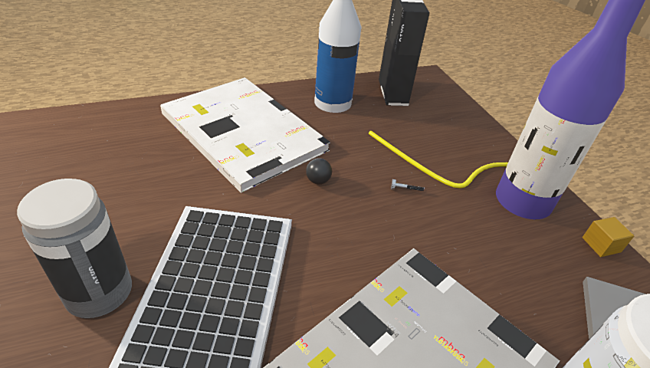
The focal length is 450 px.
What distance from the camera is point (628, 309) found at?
1.011 ft

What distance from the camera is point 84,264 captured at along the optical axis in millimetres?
385

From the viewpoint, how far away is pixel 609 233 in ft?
1.742

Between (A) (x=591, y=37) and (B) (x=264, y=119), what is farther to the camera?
(B) (x=264, y=119)

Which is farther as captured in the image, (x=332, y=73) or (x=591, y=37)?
(x=332, y=73)

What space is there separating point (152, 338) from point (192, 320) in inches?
1.47

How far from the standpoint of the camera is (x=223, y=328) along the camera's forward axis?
42.2 cm

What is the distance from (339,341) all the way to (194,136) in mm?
386

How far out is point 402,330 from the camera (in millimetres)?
387

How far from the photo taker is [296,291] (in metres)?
0.477

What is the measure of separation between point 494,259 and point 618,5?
0.956 ft

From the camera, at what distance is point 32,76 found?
7.515ft

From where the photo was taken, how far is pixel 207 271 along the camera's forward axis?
1.535 feet

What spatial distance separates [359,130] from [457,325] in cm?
38.1

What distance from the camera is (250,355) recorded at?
0.404 m

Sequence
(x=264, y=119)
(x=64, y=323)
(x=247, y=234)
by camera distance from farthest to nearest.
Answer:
(x=264, y=119)
(x=247, y=234)
(x=64, y=323)

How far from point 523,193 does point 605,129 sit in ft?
7.013

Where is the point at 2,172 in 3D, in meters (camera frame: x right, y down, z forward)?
(-0.419, -0.015, 0.580)

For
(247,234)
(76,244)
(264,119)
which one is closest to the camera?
(76,244)

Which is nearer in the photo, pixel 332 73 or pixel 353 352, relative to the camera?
pixel 353 352

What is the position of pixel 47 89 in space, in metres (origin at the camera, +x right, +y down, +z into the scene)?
(-1.376, -0.469, 2.212)

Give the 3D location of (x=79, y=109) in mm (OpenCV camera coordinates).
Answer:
(-383, -116, 695)
